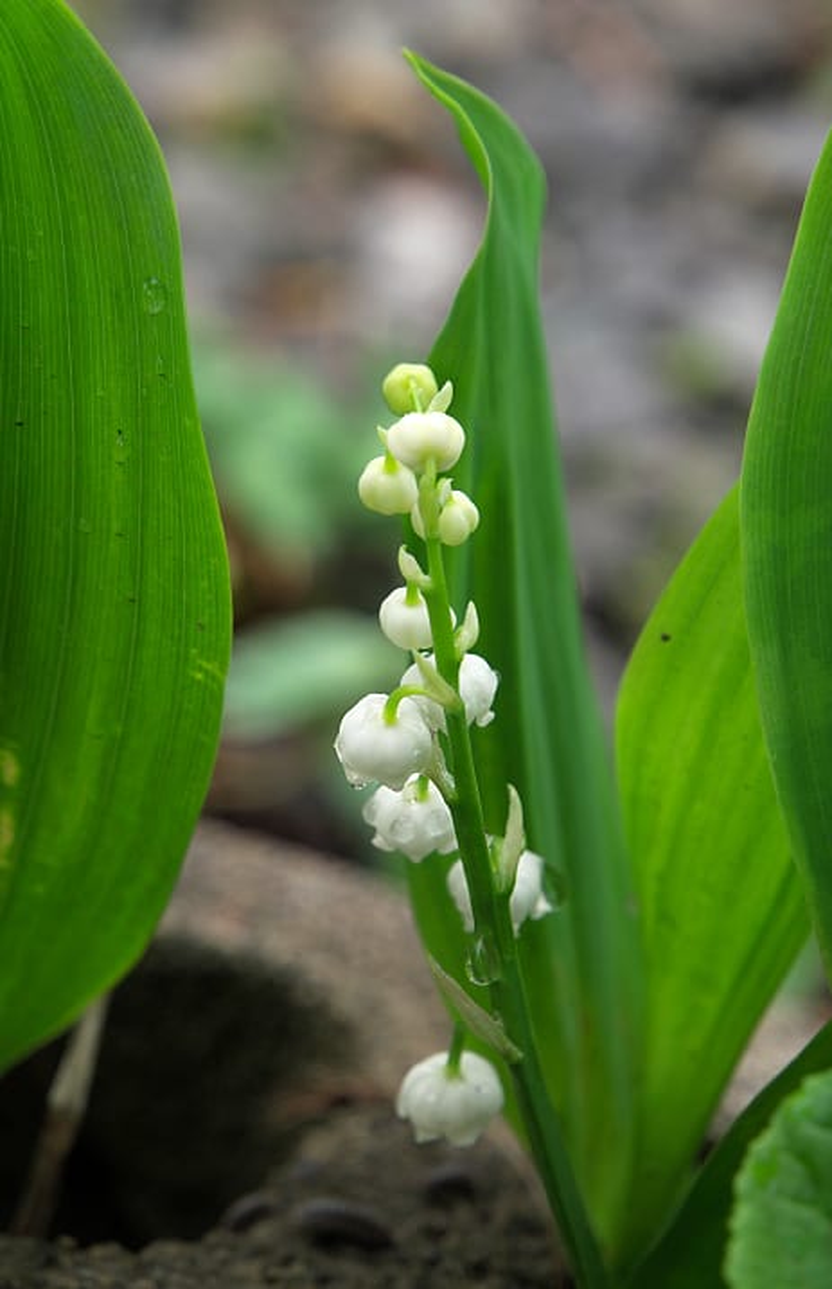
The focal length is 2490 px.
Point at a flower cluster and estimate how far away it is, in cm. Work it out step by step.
Pixel: (432, 720)
Opposite edges: (410, 364), (459, 1140)
Span in pixels = sqrt((459 - 410)**2 + (1140 - 364)**2) = 778 px
Actual span ~ 5.3 cm
Distance = focal length * actual span / span in pixels = 2490 * 5.3 / 778 = 17.0 cm
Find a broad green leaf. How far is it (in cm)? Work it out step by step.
Pixel: (538, 669)
Opposite edges: (466, 85), (610, 1244)
Span in pixels = sqrt((610 - 466)**2 + (1244 - 85)**2) = 1168 px
Actual span ~ 10.0 cm
Distance = focal length * actual span / span in pixels = 2490 * 10.0 / 1168 = 21.3 cm
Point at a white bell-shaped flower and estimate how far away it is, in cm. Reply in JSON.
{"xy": [518, 899], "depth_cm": 18.6}
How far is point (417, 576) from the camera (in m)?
0.168
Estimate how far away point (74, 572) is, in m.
0.199
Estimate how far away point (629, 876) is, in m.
0.223
